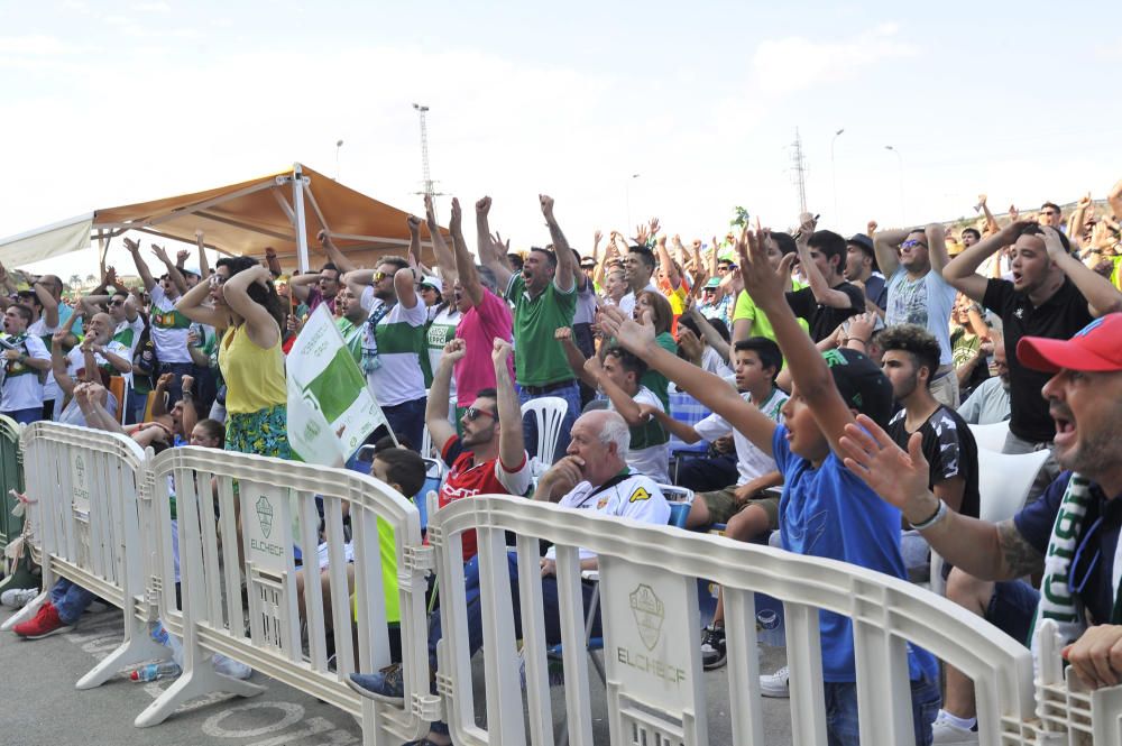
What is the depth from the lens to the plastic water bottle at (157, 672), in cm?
635.9
